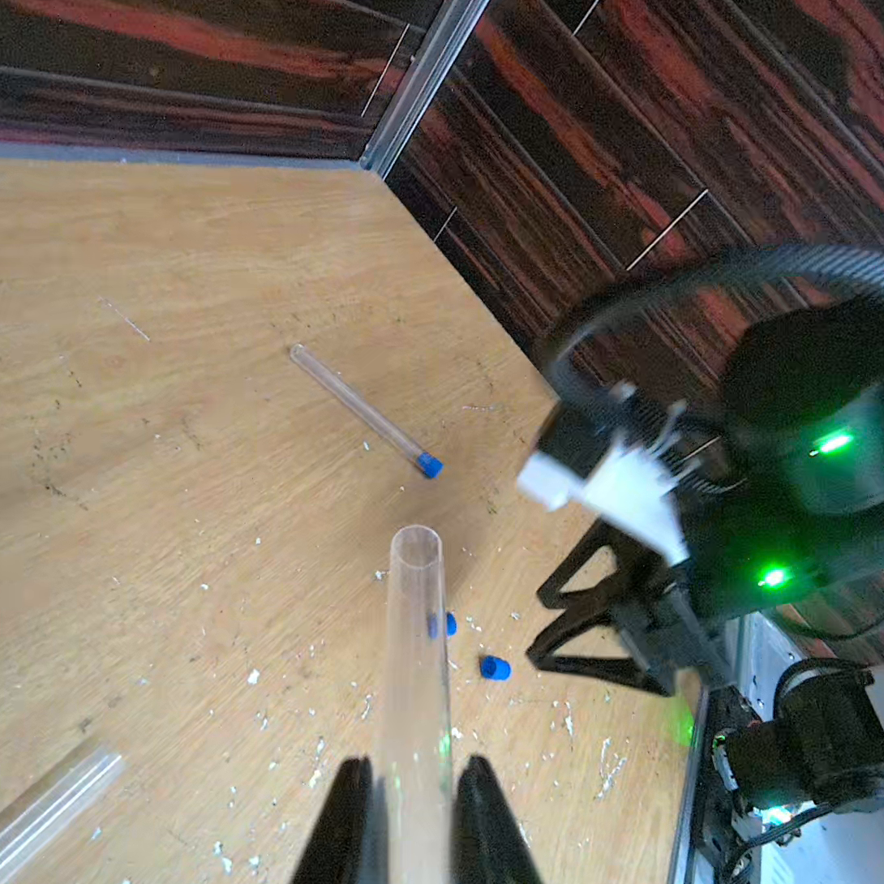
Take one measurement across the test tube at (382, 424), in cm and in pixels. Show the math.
True size ~ 16.3 cm
Edges: (292, 346), (438, 473)
Size in the image = sqrt((438 - 292)**2 + (473 - 346)**2) = 194 px
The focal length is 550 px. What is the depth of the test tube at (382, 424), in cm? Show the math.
Distance = focal length * true size / size in the image = 550 * 16.3 / 194 = 46.2 cm
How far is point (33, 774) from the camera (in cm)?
23.7
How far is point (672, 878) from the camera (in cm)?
41.6
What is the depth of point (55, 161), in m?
0.426
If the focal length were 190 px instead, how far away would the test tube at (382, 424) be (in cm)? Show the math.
Distance = focal length * true size / size in the image = 190 * 16.3 / 194 = 16.0 cm
